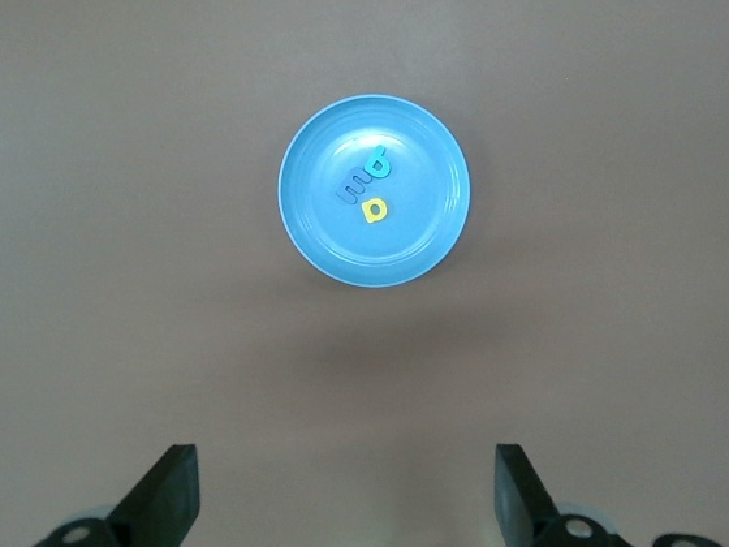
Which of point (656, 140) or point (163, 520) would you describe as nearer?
point (163, 520)

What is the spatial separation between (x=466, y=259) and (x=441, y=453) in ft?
0.802

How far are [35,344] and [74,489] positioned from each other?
195mm

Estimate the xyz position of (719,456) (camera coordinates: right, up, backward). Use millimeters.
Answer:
(437, -225, -606)

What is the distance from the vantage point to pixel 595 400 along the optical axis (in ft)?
1.947

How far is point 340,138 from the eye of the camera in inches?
20.57

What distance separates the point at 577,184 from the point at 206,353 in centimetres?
45.9

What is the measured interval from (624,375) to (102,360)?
0.616 meters

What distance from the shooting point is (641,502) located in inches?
24.61

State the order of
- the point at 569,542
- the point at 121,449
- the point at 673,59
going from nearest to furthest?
the point at 569,542
the point at 673,59
the point at 121,449

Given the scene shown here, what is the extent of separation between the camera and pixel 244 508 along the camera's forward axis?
0.647m

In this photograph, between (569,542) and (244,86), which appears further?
(244,86)

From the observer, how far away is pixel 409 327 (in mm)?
579

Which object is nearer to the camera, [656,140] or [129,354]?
[656,140]

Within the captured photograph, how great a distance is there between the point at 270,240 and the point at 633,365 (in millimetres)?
444

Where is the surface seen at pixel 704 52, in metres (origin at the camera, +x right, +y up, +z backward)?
(0.346, 0.225, -0.494)

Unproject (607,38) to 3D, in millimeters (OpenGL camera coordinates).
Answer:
(245, 238, -495)

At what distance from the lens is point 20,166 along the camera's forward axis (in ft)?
1.804

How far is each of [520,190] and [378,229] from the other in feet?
0.520

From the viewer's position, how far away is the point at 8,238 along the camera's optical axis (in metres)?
0.570

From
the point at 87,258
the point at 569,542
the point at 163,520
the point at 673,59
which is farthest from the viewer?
the point at 87,258

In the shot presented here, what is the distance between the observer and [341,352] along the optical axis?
0.589m

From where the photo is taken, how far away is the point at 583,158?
52.5cm
